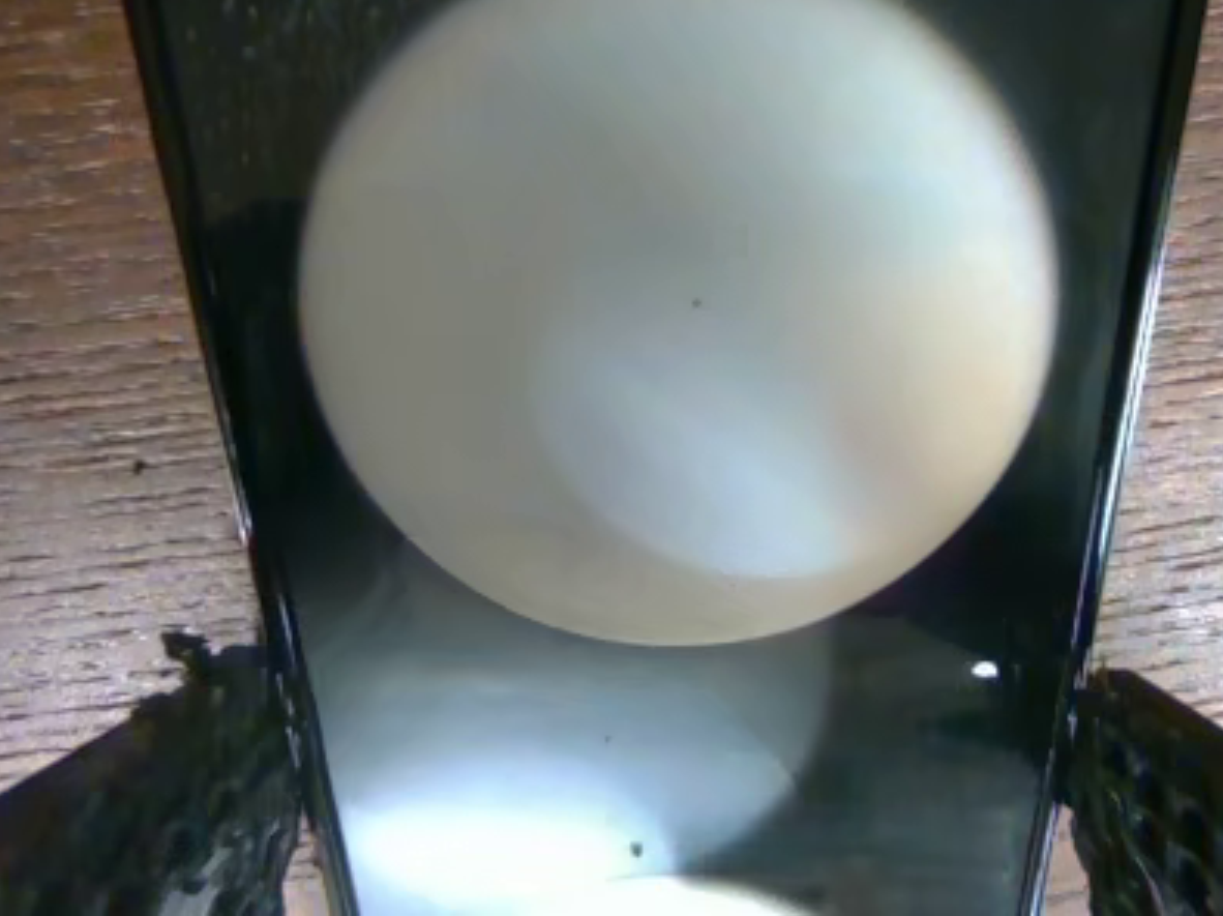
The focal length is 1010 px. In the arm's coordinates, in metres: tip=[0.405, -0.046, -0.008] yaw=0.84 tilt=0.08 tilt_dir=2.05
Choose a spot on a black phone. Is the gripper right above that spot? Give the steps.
Black phone: at (811, 765)
Where the gripper would land: (696, 714)
Error right in the image ~ 0.012 m
Error up in the image ~ -0.007 m
Image right, in the arm's axes = (cos(yaw), sin(yaw)) = (cos(0.84), sin(0.84)) = (0.667, 0.745)
Image up, in the arm's axes = (-sin(yaw), cos(yaw)) = (-0.745, 0.667)
Move = error right * image right + error up * image up = 0.012 * (0.667, 0.745) + (-0.007) * (-0.745, 0.667) = (0.013, 0.004) m
Target = tip + move = (0.405, -0.046) + (0.013, 0.004) = (0.418, -0.042) m
Length of the move = sqrt(0.013**2 + 0.004**2) = 0.014 m
Lined up (within 0.02 m)? 0.014 < 0.02, so yes
